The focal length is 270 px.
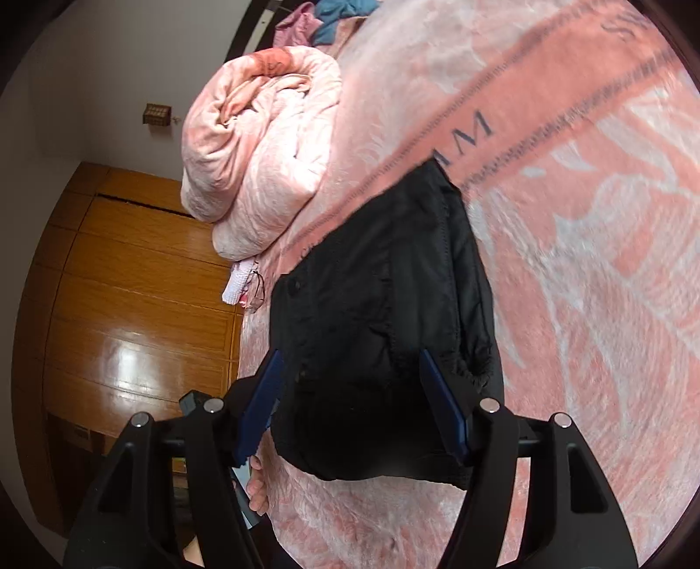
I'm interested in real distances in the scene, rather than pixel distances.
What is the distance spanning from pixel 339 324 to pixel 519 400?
12.7 cm

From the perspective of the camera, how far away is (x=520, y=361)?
136mm

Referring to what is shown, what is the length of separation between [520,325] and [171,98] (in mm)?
2310

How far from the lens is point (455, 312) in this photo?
123 mm

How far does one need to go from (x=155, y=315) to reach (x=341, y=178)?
1.986 m

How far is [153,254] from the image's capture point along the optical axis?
70.46 inches

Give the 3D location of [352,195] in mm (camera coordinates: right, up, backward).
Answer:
(2, 138, -390)

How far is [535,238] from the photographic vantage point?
0.459 ft

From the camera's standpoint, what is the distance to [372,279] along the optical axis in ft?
0.525

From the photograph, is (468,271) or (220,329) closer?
(468,271)

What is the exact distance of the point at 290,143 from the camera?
52.7cm

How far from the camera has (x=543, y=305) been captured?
130 mm

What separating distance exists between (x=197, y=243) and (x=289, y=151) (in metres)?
1.961

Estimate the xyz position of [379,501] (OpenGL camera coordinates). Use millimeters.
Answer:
(27, -212, -202)

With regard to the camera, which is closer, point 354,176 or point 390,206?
point 390,206

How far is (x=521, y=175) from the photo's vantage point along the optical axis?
0.500ft

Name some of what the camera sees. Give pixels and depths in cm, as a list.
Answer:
- wooden floor [131, 285]: 160.9 cm
- pants [385, 285]: 15.0 cm
- rolled pink quilt [262, 153]: 53.3 cm

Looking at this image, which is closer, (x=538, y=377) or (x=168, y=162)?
(x=538, y=377)
